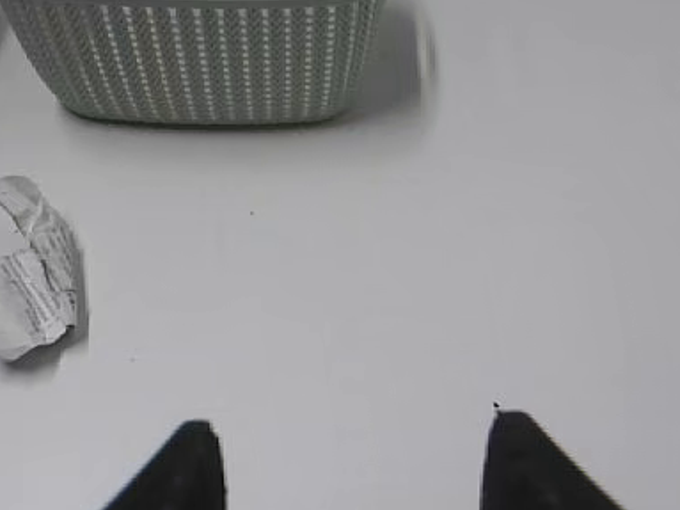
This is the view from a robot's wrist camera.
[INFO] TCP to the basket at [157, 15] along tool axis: 33.8 centimeters
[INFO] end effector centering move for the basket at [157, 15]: 9.0 centimeters left, 2.5 centimeters up
